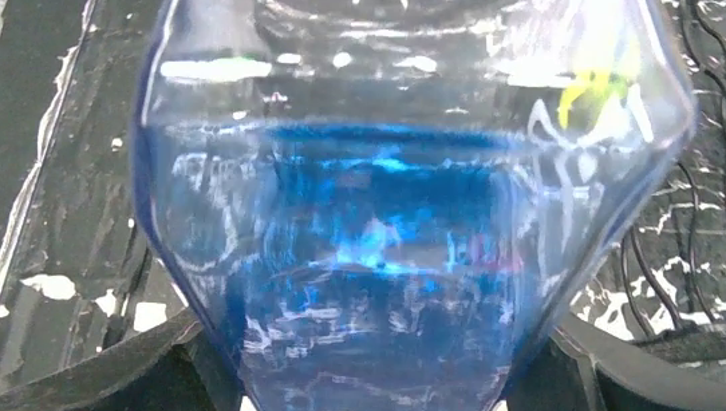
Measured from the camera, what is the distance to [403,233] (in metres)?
0.07

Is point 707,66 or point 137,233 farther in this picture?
point 707,66

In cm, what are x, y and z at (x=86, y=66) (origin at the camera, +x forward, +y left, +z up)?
(37.1, 17.3, 8.7)

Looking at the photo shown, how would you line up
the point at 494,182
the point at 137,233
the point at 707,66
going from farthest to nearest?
the point at 707,66
the point at 137,233
the point at 494,182

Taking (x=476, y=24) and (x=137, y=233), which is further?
(x=137, y=233)

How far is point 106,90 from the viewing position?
367mm

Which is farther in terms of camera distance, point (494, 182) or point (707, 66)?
point (707, 66)

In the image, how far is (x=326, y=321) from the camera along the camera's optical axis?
7.9 cm

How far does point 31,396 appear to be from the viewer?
0.08m

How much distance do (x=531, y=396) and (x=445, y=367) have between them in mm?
33

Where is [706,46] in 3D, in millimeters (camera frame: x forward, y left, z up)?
(376, -228, 106)

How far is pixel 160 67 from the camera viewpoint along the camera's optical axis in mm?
63

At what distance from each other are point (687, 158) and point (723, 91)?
5.7 centimetres

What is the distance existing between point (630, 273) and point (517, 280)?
0.962 ft

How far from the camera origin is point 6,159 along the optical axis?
1.146 feet

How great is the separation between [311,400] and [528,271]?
5.2cm

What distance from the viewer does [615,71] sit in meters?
0.06

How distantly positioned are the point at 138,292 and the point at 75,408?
286mm

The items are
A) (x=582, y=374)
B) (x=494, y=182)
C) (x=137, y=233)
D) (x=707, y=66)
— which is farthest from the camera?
(x=707, y=66)

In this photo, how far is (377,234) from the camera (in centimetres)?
6.5

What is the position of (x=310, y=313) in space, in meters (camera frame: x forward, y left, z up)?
(0.077, 0.007, -0.014)

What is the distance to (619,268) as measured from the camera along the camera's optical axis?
0.33 metres

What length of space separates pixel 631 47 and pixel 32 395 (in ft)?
0.28
